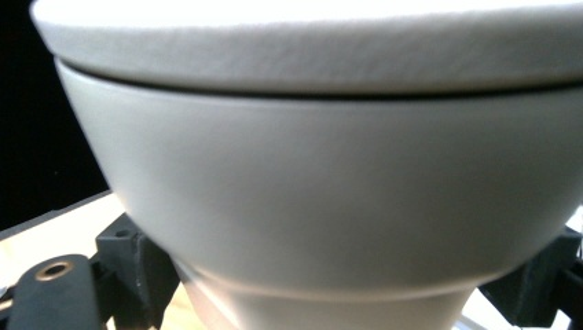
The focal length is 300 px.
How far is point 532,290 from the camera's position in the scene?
0.071 m

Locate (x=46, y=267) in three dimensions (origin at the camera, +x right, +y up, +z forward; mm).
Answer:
(-56, -24, 68)

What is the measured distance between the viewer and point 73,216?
51.2 centimetres

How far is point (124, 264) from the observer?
7.3 centimetres

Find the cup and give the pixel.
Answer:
[323, 191]

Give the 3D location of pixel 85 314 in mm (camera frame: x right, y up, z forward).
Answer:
(-39, -28, 56)

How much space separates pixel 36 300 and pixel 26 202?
6.569 feet

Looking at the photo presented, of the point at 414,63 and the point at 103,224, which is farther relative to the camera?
the point at 103,224

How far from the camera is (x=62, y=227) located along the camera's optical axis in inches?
19.31

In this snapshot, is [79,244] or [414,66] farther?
[79,244]

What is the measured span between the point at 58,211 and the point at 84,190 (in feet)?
0.546

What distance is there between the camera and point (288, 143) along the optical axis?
0.126 feet

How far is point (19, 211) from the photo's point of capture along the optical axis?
154.5cm

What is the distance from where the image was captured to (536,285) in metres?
0.071

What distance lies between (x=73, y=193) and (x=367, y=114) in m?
2.052

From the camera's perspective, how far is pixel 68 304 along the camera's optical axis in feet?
0.190

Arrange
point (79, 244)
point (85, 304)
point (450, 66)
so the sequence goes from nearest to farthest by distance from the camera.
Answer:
point (450, 66) → point (85, 304) → point (79, 244)
